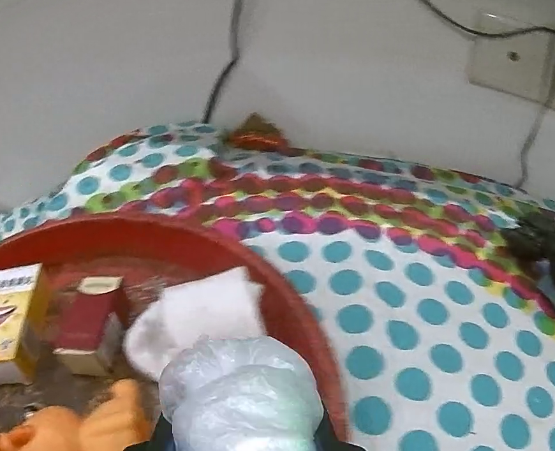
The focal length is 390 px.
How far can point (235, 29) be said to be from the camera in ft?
1.303

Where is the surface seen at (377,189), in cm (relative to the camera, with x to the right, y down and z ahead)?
(10.2, -3.9, 39.3)

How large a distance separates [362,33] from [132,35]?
0.260m

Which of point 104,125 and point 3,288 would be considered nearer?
point 3,288

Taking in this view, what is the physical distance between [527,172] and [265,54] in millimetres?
331

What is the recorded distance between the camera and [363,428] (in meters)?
0.192

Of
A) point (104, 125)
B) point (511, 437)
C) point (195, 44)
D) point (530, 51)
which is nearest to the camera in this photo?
point (511, 437)

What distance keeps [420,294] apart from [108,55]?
0.442 metres

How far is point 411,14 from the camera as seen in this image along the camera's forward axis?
1.144 feet

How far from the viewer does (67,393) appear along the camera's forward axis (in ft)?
0.657

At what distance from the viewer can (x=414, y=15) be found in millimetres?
348

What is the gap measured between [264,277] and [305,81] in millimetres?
273

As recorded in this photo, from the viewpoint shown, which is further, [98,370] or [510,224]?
[510,224]

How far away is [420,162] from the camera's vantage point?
17.46 inches

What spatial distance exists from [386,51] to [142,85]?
28.8cm

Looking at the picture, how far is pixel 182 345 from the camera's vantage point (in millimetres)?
190

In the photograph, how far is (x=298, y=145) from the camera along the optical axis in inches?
18.50

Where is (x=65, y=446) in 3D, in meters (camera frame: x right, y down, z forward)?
(-0.095, 0.095, 0.136)

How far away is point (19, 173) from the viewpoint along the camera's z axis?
1.896 feet

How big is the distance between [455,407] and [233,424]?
180 mm

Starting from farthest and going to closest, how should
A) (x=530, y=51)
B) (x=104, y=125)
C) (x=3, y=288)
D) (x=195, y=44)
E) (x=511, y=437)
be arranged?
(x=104, y=125) → (x=195, y=44) → (x=530, y=51) → (x=3, y=288) → (x=511, y=437)

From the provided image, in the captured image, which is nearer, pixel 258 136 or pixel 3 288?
pixel 3 288

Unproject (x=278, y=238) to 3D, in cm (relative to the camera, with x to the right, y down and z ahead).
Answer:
(0.1, 1.1, 32.3)
